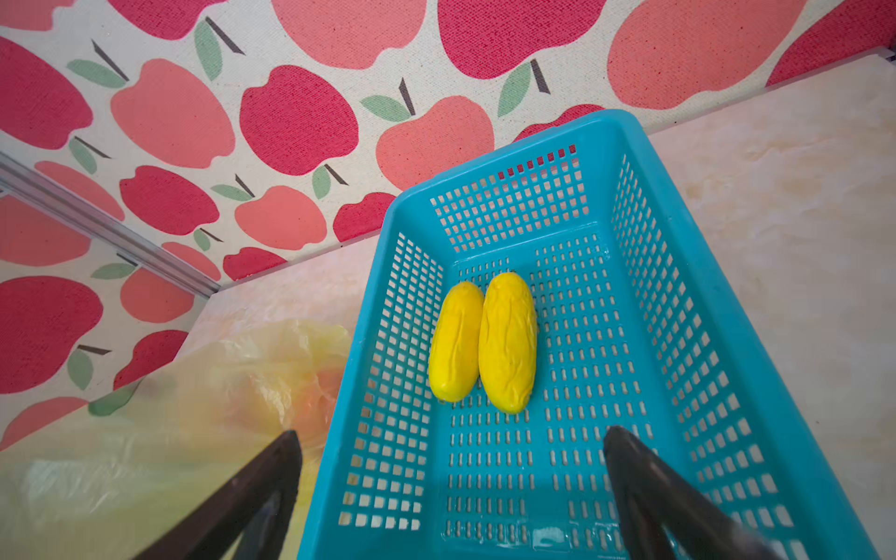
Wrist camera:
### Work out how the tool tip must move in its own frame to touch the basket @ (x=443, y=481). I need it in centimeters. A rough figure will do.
Roughly 1 centimeter to the left, 19 centimeters down and 11 centimeters forward.

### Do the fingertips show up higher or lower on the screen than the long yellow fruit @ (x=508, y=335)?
In the 2D image, the fingertips appear lower than the long yellow fruit @ (x=508, y=335).

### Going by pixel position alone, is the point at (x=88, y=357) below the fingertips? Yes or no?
No.

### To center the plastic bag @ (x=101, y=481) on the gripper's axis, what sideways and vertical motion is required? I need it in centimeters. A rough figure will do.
The alignment correction needed for the plastic bag @ (x=101, y=481) in the gripper frame is 23 centimeters to the left and 12 centimeters down.

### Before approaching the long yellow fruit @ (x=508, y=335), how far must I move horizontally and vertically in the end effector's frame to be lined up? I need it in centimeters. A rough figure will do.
To center the long yellow fruit @ (x=508, y=335) on the tool axis, the gripper moves 5 centimeters to the right and 8 centimeters down.

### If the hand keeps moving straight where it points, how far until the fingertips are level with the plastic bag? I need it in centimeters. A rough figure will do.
Roughly 6 centimeters ahead of the tips.

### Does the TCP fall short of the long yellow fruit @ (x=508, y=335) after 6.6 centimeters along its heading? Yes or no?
Yes

